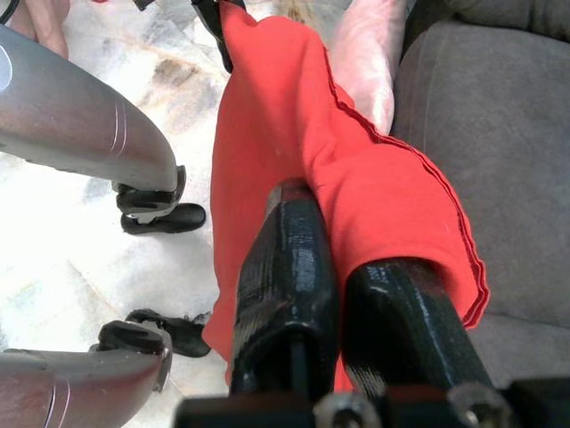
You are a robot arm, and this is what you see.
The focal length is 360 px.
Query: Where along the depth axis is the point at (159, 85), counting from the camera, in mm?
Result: Approx. 854 millimeters.
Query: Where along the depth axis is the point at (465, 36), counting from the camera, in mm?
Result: Approx. 546 millimeters.
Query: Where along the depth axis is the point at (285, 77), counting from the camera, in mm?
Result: Approx. 118 millimeters.
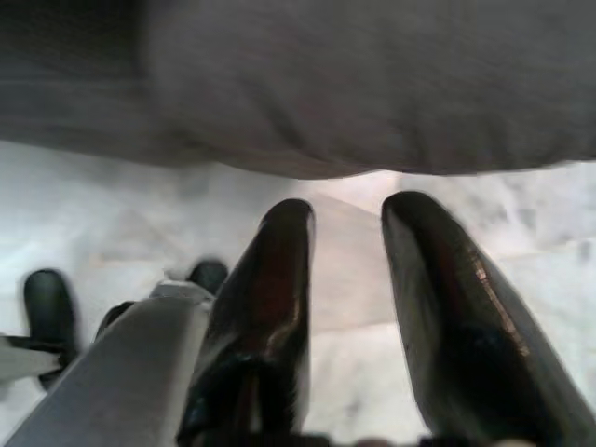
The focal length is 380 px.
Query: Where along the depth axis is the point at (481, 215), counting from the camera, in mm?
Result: Approx. 773 millimeters.
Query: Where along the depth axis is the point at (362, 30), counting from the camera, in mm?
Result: Approx. 123 millimeters.
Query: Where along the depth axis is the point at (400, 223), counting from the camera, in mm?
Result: Approx. 99 millimeters.
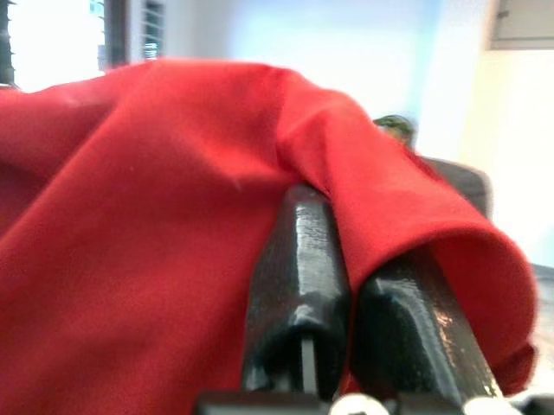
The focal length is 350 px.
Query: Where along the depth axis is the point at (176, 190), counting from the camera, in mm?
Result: Approx. 88 millimeters.
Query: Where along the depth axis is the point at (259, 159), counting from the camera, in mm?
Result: Approx. 95 millimeters.
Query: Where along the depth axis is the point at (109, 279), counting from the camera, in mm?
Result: Approx. 80 millimeters.
